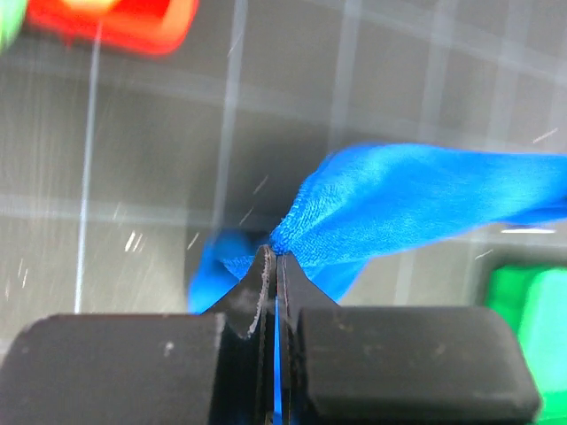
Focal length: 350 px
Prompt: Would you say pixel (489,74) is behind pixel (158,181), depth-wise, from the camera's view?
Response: yes

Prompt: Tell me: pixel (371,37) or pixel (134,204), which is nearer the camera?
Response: pixel (134,204)

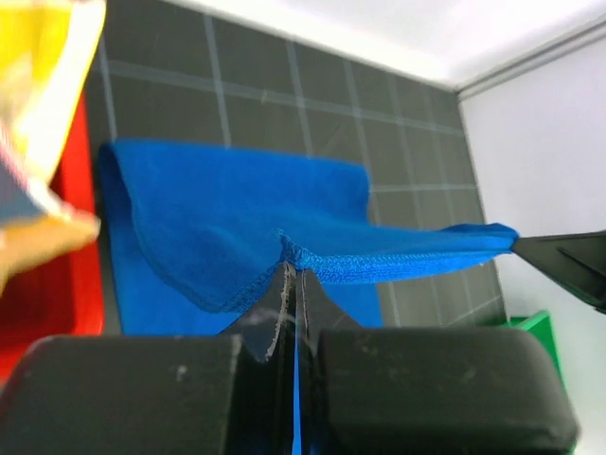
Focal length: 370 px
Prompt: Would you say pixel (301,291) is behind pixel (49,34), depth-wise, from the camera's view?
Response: no

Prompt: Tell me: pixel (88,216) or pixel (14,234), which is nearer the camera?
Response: pixel (14,234)

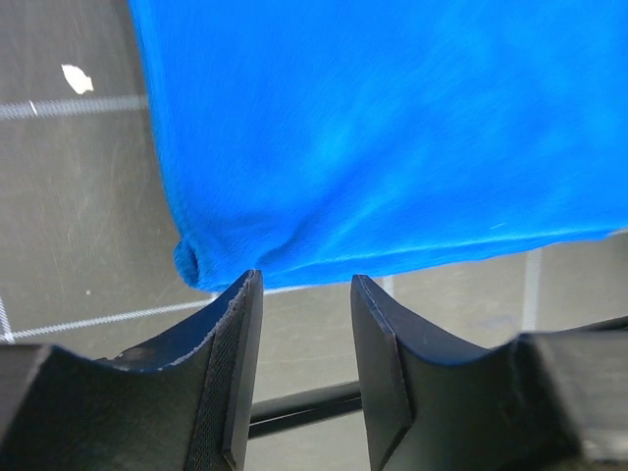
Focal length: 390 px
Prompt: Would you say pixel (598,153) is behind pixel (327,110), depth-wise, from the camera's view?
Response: yes

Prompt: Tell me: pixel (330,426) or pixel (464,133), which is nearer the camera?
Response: pixel (464,133)

